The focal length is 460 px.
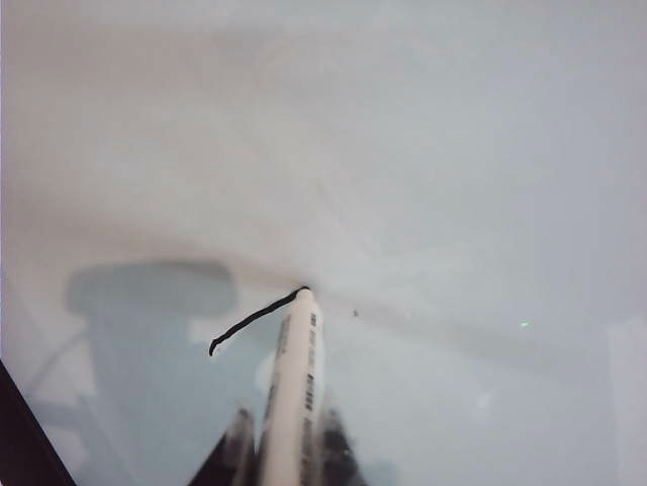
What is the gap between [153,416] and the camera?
259 millimetres

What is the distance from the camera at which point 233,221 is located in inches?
7.75

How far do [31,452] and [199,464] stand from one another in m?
0.168

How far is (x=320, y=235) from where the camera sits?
18.4 centimetres

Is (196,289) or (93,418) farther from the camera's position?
(93,418)

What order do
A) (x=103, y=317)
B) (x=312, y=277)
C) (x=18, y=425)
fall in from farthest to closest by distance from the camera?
1. (x=18, y=425)
2. (x=103, y=317)
3. (x=312, y=277)

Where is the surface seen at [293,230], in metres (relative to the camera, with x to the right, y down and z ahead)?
(-0.015, -0.005, 0.187)

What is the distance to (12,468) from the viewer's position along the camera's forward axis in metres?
0.319

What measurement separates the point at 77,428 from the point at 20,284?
0.102 m

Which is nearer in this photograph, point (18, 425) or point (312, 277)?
point (312, 277)

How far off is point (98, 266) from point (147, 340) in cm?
4.8

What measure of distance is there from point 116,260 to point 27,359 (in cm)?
13.1

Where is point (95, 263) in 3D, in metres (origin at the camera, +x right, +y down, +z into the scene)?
(-0.126, 0.012, 0.250)

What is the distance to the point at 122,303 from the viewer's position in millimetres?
247

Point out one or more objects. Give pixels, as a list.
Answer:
- pen (293, 390)

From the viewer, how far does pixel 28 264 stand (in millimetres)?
279

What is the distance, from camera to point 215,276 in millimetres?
209

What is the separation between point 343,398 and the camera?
0.658 ft
